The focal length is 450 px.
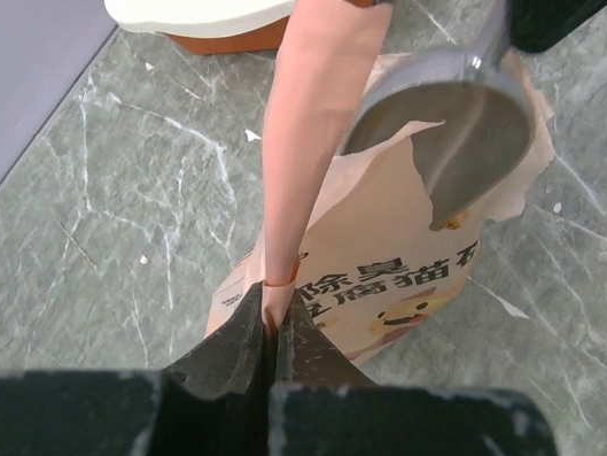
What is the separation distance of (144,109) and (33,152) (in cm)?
18.4

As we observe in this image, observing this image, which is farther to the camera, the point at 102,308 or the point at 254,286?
the point at 102,308

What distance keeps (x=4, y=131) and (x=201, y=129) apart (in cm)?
30.8

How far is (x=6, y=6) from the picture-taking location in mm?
530

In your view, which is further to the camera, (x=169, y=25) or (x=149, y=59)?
(x=149, y=59)

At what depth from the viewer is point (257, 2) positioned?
0.378 m

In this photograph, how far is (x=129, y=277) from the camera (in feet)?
1.590

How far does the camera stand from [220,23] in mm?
394

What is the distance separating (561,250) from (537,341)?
0.236ft

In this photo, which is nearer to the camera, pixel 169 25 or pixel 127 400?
pixel 127 400

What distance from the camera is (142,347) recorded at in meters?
0.452

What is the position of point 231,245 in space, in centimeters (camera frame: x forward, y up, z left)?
(44.9, -1.7, 7.2)

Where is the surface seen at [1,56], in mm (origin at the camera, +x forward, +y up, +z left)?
(554, 212, 375)

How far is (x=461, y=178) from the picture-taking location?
19.5 centimetres

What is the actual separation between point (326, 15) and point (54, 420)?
0.091 m

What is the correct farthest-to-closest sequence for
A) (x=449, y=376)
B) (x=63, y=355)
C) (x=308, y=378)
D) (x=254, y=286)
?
(x=63, y=355)
(x=449, y=376)
(x=254, y=286)
(x=308, y=378)

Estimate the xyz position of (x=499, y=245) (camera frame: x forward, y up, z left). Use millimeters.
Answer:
(360, -14, -157)

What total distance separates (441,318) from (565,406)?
0.337ft

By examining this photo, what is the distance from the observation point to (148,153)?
0.526 meters

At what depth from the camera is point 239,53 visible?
20.46 inches

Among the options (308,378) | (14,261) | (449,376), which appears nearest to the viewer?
(308,378)

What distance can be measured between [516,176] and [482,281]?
180mm

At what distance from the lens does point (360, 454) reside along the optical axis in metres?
0.030
